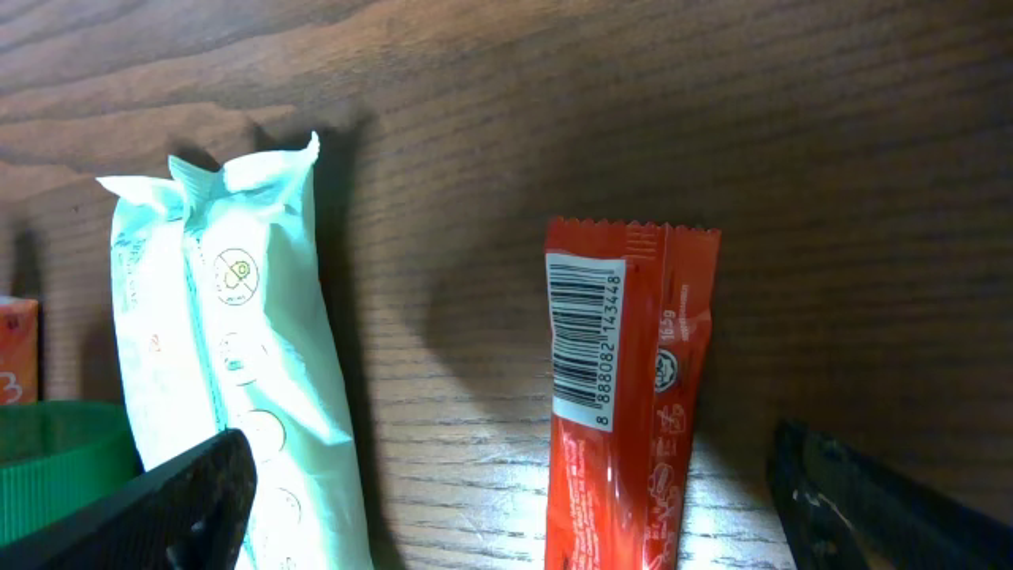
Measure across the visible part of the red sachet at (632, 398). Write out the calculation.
Real span: about 2.6 cm
Opposite edges: (555, 394), (694, 402)
Span in pixels = sqrt((694 - 555)^2 + (402 - 394)^2) = 139 px
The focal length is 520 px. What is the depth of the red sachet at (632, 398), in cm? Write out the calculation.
Distance = focal length * real span / span in pixels = 520 * 2.6 / 139 = 9.7 cm
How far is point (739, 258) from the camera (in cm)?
9.8
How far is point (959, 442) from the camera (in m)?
0.085
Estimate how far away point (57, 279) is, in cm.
20.2
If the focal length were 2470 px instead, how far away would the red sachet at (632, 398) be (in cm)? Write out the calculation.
Distance = focal length * real span / span in pixels = 2470 * 2.6 / 139 = 46.2 cm
